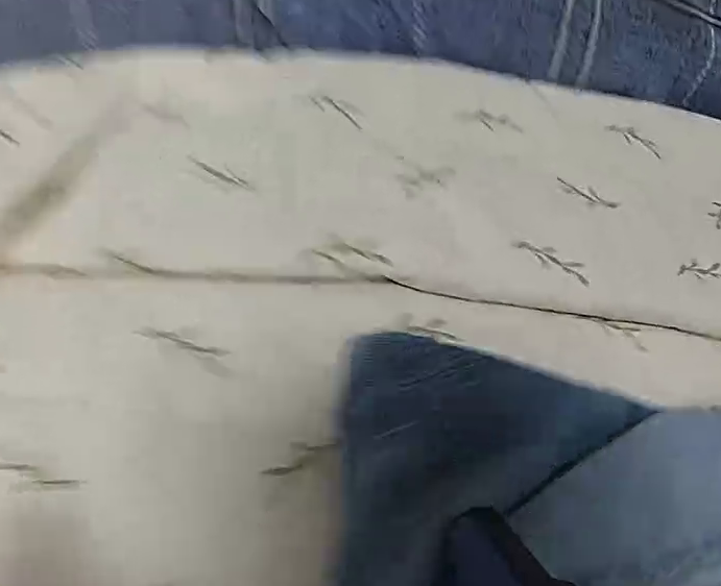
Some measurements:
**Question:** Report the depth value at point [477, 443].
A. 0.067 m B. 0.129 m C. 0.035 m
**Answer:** B

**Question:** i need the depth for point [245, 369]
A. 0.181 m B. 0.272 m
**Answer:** A

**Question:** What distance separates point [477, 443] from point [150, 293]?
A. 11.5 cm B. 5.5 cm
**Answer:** A

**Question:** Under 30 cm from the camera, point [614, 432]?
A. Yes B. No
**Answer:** A

